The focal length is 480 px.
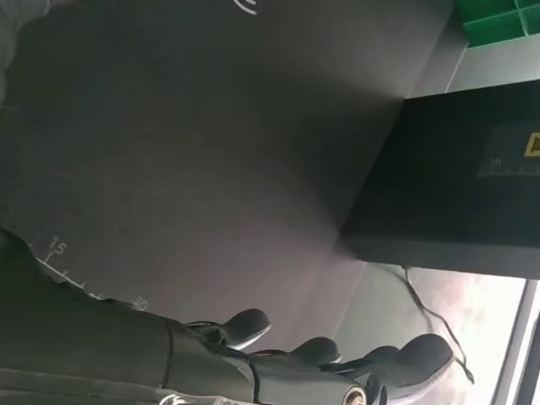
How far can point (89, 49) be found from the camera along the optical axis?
0.205 m

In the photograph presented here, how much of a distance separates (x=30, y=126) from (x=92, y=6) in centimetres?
5.5

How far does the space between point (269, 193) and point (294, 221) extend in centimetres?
2.8

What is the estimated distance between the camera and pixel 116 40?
213 mm

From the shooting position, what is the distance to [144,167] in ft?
0.742

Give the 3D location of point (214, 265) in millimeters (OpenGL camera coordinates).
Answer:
(-29, -34, -259)

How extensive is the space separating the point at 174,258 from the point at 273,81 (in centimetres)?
11.4

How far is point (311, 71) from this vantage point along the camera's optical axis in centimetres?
29.6

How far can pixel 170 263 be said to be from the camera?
240 mm

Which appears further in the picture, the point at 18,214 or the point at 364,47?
the point at 364,47

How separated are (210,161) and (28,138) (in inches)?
3.35

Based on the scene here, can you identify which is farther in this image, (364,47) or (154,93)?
(364,47)

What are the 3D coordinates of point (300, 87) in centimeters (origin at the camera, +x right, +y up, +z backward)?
(1.9, 6.9, -29.0)

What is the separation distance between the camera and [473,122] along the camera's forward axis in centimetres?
31.4

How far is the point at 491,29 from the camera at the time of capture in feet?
1.367

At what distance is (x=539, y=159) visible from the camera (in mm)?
261

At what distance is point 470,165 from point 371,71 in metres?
0.099

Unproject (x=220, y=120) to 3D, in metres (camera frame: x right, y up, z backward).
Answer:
(-0.024, 0.042, -0.253)

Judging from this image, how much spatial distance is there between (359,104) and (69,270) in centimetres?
21.4

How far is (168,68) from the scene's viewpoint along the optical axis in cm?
23.0

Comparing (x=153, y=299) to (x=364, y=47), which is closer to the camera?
(x=153, y=299)
